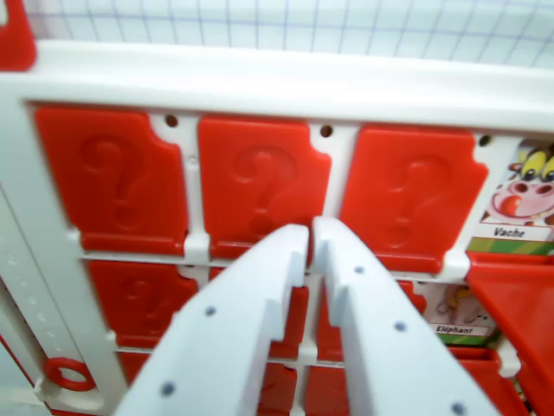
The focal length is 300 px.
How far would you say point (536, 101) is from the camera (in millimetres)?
53

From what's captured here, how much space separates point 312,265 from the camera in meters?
0.075

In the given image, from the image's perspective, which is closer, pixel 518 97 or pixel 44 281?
pixel 518 97

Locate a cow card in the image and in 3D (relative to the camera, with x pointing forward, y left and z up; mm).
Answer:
(524, 195), at (70, -57, 0)

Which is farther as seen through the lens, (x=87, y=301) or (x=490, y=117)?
(x=87, y=301)

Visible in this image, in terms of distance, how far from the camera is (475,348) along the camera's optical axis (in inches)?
3.83

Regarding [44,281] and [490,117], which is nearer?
[490,117]

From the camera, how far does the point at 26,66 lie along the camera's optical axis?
5.4 centimetres

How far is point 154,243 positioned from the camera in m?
0.073

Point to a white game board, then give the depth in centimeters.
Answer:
[260,81], 5.4 centimeters

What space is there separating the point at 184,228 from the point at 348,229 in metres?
0.038

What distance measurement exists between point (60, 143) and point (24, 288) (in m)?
0.054

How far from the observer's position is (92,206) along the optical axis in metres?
0.069

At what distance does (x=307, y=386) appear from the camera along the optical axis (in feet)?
0.341

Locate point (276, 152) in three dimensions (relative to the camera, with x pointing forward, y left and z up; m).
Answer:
(0.060, 0.000, 0.009)

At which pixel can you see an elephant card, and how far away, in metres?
[459,312], 0.092 metres

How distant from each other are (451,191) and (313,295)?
0.043 metres

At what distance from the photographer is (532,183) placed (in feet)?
0.224

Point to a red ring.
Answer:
(68, 374)

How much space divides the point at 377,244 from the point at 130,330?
3.05 inches

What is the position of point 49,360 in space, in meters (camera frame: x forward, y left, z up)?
(0.105, 0.080, -0.058)
